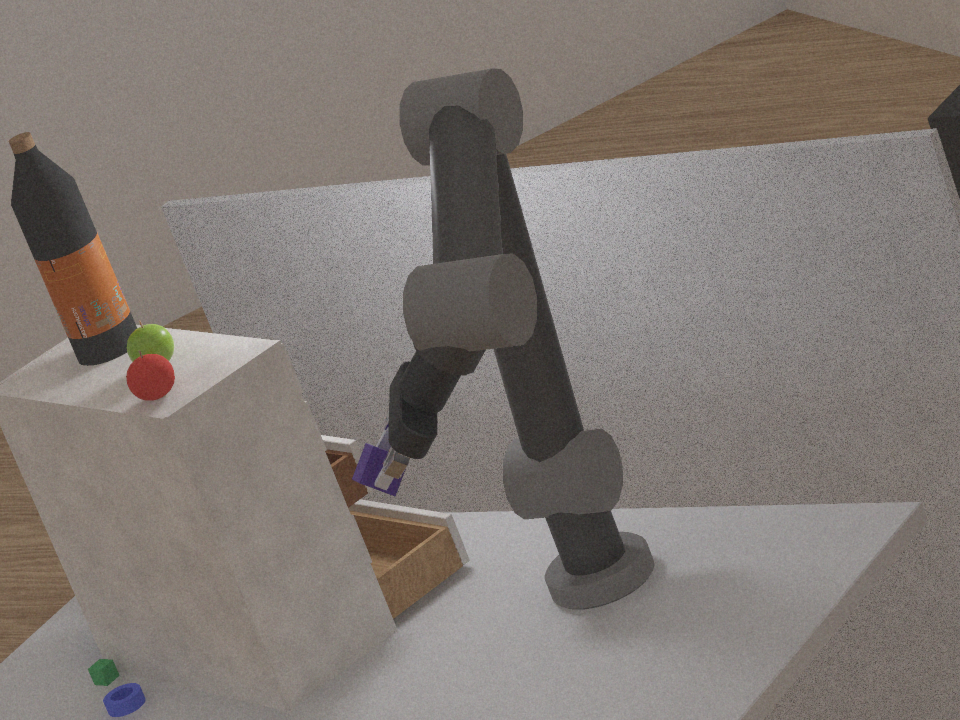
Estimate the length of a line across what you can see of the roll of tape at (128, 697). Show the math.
Physical size ≈ 5.1 cm
Edges: (107, 708), (142, 691)
Apparent size = sqrt((142 - 107)^2 + (708 - 691)^2) = 39 px
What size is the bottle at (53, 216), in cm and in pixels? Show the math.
Physical size ≈ 31.9 cm
Edges: (18, 134), (114, 358)
Apparent size = sqrt((114 - 18)^2 + (358 - 134)^2) = 244 px
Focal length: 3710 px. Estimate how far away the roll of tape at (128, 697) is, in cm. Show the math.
Distance from the camera = focal length * physical size / apparent size = 3710 * 5.1 / 39 = 485.2 cm
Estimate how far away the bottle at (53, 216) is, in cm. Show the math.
Distance from the camera = focal length * physical size / apparent size = 3710 * 31.9 / 244 = 485.0 cm
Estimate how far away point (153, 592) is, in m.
4.819
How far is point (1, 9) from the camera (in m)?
7.833
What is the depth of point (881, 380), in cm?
491.9
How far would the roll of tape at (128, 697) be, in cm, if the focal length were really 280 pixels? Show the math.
Distance from the camera = focal length * physical size / apparent size = 280 * 5.1 / 39 = 36.6 cm
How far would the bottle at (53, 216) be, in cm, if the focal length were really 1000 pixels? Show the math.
Distance from the camera = focal length * physical size / apparent size = 1000 * 31.9 / 244 = 130.7 cm
